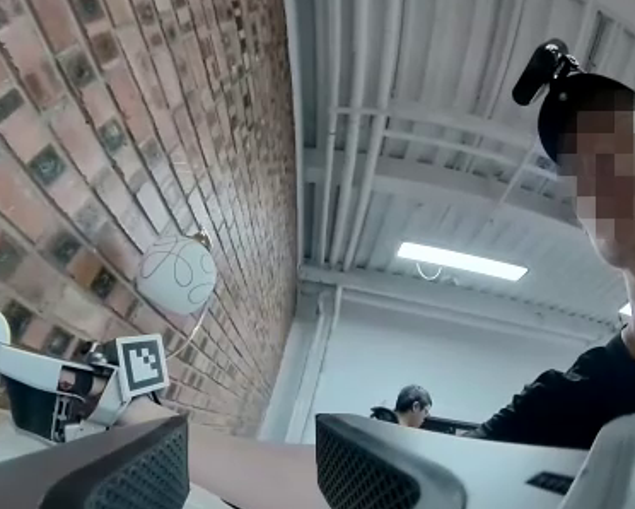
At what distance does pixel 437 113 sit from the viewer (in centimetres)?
168.4

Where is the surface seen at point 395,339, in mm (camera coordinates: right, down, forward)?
(1026, 1058, 3247)

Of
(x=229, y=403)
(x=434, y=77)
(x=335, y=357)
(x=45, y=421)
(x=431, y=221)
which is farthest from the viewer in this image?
(x=335, y=357)

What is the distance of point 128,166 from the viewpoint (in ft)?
1.155

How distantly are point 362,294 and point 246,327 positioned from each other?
2222 millimetres

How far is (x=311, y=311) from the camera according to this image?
344.1 centimetres

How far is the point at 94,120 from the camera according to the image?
26.6 cm

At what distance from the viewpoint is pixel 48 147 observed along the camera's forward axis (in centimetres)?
20.3

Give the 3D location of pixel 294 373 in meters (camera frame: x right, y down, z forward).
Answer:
(-0.239, 1.433, 2.918)

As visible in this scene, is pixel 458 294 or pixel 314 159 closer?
pixel 314 159

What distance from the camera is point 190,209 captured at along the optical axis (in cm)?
56.8

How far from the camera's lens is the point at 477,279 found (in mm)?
3091

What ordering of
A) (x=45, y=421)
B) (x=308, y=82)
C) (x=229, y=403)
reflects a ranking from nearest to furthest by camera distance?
1. (x=45, y=421)
2. (x=229, y=403)
3. (x=308, y=82)

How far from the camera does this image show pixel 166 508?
0.173ft

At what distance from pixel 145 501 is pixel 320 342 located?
10.355 ft

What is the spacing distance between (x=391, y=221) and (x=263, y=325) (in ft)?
6.051

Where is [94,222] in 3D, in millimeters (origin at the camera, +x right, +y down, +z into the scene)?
(-328, -58, 298)

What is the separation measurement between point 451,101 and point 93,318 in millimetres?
2337

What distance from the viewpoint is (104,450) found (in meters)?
0.042

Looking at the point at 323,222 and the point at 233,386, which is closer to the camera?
the point at 233,386

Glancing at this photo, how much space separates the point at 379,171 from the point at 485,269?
4.177 ft

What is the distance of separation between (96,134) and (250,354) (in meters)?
1.343

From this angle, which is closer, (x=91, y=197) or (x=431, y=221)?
(x=91, y=197)
